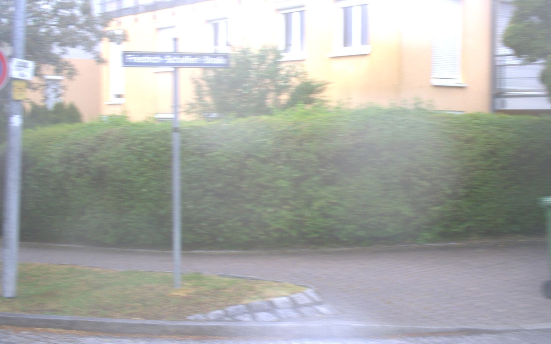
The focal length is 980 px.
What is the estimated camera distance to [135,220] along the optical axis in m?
17.8

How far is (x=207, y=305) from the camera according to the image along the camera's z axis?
9.02m

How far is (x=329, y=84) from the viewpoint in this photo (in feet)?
76.6

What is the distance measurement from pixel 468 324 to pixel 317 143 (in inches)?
269

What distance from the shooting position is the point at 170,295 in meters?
9.49

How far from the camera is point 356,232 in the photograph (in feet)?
49.9

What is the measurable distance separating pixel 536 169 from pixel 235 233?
4924 mm

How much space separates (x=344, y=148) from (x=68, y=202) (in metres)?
6.87

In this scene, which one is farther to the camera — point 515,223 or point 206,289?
point 515,223

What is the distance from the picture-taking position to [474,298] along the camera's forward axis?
10.4 m

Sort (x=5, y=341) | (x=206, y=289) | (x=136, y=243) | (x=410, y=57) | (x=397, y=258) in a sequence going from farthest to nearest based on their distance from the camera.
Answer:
(x=410, y=57) → (x=136, y=243) → (x=397, y=258) → (x=206, y=289) → (x=5, y=341)

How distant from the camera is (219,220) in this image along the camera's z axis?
16.3 m

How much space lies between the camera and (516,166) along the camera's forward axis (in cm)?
1470

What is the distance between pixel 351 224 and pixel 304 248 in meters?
0.85

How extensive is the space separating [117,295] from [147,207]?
773 cm

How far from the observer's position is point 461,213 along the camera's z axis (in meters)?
15.0

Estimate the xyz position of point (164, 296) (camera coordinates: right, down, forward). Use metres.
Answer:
(-1.05, 1.22, 9.48)

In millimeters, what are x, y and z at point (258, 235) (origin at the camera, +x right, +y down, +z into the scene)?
(-244, 1084, 15974)

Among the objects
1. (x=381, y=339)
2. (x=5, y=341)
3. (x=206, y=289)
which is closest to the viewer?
(x=381, y=339)

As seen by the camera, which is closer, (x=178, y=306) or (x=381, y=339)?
(x=381, y=339)

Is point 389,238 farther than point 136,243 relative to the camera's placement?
No

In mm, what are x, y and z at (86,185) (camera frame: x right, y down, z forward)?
(-3565, 323, 18696)

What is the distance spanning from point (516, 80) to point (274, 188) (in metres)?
9.81
